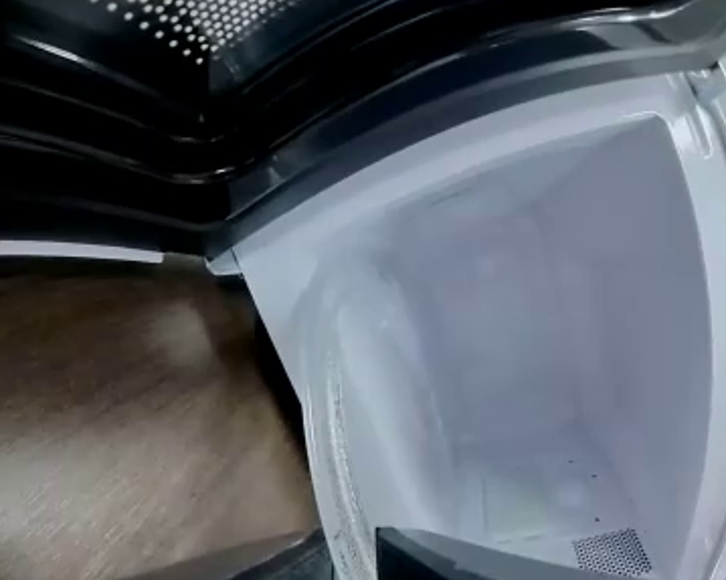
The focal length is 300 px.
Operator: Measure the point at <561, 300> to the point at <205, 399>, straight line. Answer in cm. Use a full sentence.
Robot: As the crow flies, the point at <561, 300> to the point at <205, 399> is 36.9 centimetres.
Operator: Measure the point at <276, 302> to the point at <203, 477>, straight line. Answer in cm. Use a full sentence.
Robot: As the crow flies, the point at <276, 302> to the point at <203, 477> is 9.0 centimetres.
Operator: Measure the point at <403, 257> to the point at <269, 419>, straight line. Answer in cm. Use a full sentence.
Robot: As the crow flies, the point at <403, 257> to the point at <269, 419> is 27.2 centimetres.
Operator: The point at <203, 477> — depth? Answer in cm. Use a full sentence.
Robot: Relative to the camera, the point at <203, 477> sits at a depth of 10.2 centimetres.
